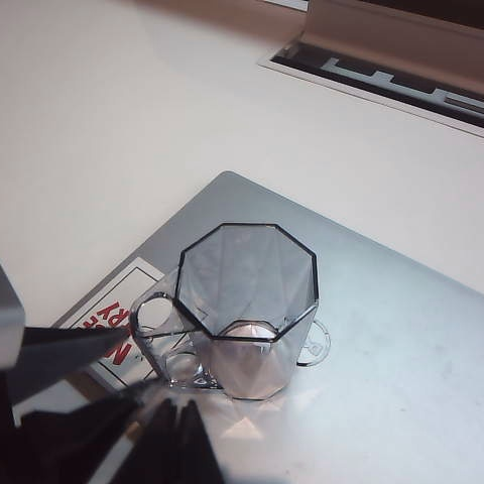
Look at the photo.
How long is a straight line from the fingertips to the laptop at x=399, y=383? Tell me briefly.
Distance from the fingertips to the laptop at x=399, y=383: 0.258 meters.

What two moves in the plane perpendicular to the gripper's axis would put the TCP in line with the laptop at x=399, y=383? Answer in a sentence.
It's 0.125 meters to the right and 0.163 meters down.

